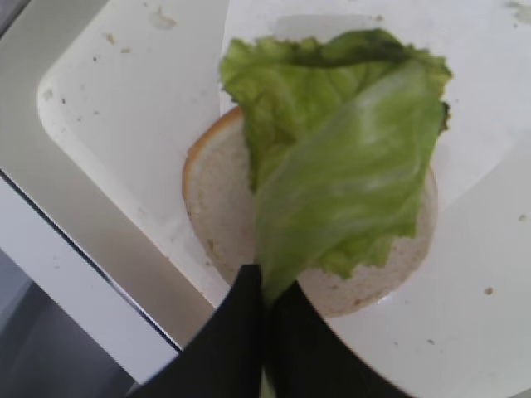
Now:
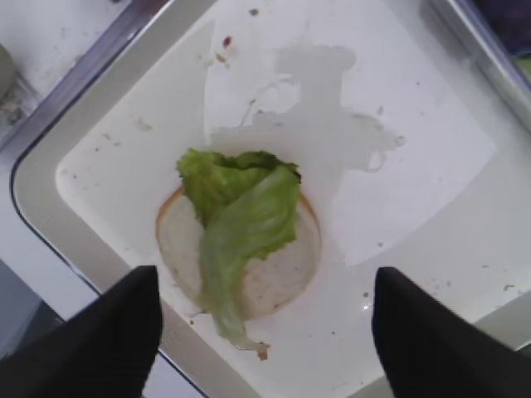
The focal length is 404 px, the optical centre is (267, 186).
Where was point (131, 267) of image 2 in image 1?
[146, 236]
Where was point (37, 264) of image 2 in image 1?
[19, 228]
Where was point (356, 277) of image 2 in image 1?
[482, 263]
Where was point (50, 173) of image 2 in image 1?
[29, 96]
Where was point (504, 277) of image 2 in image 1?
out of view
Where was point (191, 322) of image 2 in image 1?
hidden
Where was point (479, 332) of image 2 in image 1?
on the gripper
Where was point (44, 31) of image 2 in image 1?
out of view
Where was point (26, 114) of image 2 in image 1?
out of view
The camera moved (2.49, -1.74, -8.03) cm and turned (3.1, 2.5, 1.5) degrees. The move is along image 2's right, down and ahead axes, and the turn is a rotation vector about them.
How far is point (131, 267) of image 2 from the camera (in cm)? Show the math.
In image 1: (146, 236)
Lens distortion: small
With the camera's turn undone = (146, 236) rotated by (-3.1, -2.5, -1.5) degrees = (127, 263)
Parallax in x = 127 - 131 = -4 px, too small to triangulate
Estimated depth ~ 25.8 cm
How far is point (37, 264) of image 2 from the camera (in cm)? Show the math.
In image 1: (19, 228)
Lens distortion: small
With the camera's turn undone = (19, 228) rotated by (-3.1, -2.5, -1.5) degrees = (-6, 259)
Parallax in x = -6 - 37 = -43 px
Pixels from centre = -6 - 267 = -273 px
Depth = (focal length * move right - pixels from centre * move ahead) / parallax = (404 * 2.49 - (-273) * (-8.03)) / (-43) = (1005.96 - 2192.19) / (-43) = -1186.23 / (-43) = 27.6 cm
